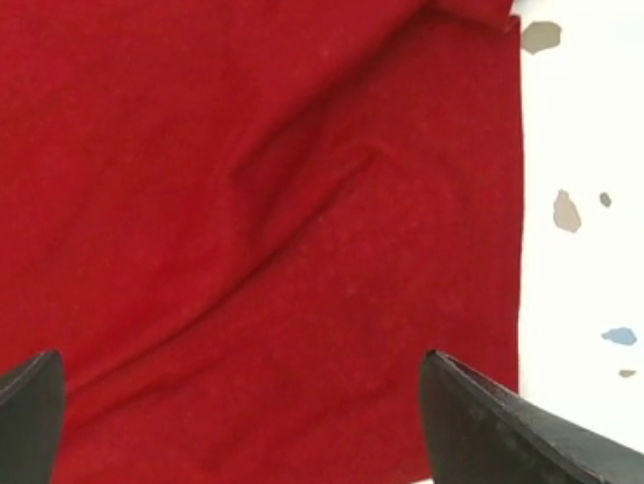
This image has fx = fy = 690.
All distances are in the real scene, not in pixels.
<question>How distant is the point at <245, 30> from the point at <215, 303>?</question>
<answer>about 13.1 centimeters</answer>
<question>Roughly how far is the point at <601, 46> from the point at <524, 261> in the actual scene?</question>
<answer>about 10.1 centimeters</answer>
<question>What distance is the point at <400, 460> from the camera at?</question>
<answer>about 34.0 centimeters</answer>
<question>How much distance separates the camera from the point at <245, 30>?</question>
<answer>about 32.7 centimeters</answer>
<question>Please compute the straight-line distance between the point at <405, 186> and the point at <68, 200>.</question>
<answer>about 16.6 centimeters</answer>
